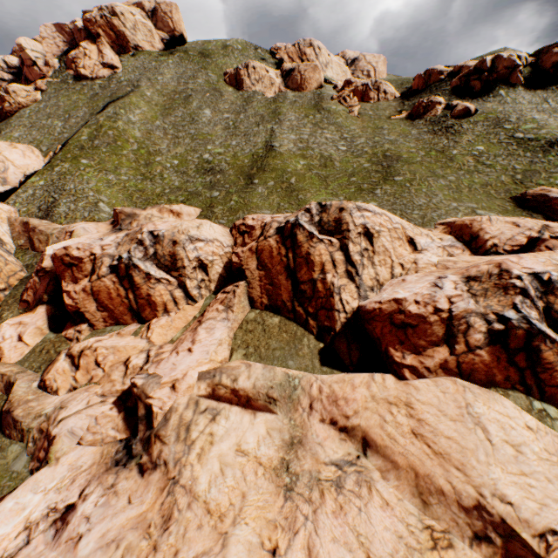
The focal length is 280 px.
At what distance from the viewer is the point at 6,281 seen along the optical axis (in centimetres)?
3164

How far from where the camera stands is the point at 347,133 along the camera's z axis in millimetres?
53281

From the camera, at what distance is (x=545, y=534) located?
10.8 m

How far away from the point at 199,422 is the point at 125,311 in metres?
14.6

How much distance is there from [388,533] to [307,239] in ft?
63.5

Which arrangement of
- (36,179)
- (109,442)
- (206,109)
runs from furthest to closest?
1. (206,109)
2. (36,179)
3. (109,442)

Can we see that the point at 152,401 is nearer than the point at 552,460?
No

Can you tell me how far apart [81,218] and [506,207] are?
178ft

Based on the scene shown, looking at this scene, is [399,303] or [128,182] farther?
[128,182]

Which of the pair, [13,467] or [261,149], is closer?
[13,467]

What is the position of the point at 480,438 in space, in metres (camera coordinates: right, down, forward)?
(10.07, 7.94, 13.92)

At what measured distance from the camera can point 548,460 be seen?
519 inches

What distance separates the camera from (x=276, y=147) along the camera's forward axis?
4922 centimetres

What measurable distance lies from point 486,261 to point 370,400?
1367 centimetres

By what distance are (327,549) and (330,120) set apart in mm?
62658

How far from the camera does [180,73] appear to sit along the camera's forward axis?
2874 inches

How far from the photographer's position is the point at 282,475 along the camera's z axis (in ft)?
45.9

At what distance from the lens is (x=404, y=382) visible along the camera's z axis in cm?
1783

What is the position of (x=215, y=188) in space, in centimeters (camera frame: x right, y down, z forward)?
(-1007, -1437, 4444)

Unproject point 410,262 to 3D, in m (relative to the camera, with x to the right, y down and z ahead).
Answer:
(11.68, -1.44, 24.83)

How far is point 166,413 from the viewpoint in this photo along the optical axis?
56.6 feet

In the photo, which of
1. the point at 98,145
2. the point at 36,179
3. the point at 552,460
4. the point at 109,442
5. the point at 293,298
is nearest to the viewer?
the point at 552,460

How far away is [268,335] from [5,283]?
31363mm
